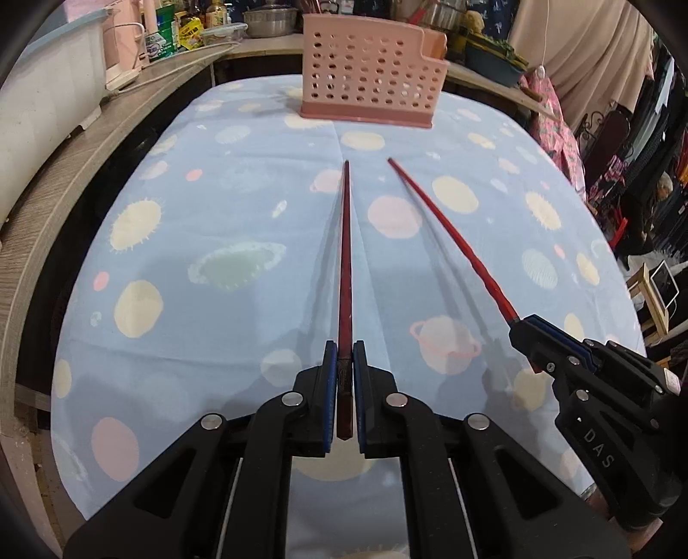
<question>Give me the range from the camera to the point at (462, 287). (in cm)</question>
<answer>About 18.9 centimeters.</answer>
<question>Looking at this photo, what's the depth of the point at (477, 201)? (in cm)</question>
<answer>Its depth is about 24.4 centimeters.</answer>
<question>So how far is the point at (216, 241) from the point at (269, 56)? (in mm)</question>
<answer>Roughly 625 millimeters in a straight line.</answer>
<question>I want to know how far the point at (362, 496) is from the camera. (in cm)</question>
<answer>About 11.2 centimeters from the camera.</answer>
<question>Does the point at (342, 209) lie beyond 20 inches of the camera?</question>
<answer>nope</answer>
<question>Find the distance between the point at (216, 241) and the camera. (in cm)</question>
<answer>Looks like 18.7 centimeters.</answer>
